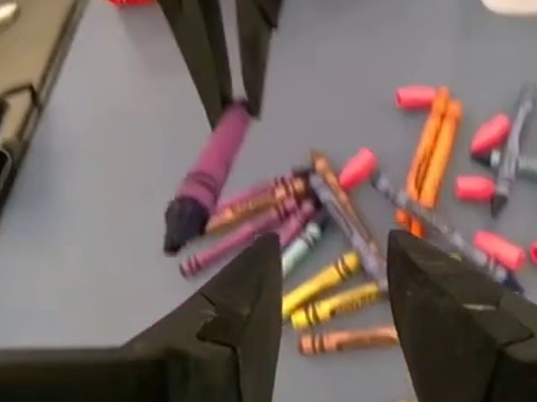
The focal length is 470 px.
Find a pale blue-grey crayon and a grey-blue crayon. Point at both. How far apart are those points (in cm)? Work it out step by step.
Pale blue-grey crayon: at (395, 196), depth ≈ 26.0 cm
Grey-blue crayon: at (526, 99), depth ≈ 26.2 cm
Offset in the image plane ≈ 9.3 cm
Depth offset = 26.2 − 26.0 = 0.2 cm
Straight-line distance = √(offset in the image plane² + depth offset²) = √(9.3² + 0.2²) = 9.3 cm
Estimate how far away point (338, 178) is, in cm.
27.9
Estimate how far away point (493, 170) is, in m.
0.257
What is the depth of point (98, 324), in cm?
28.3
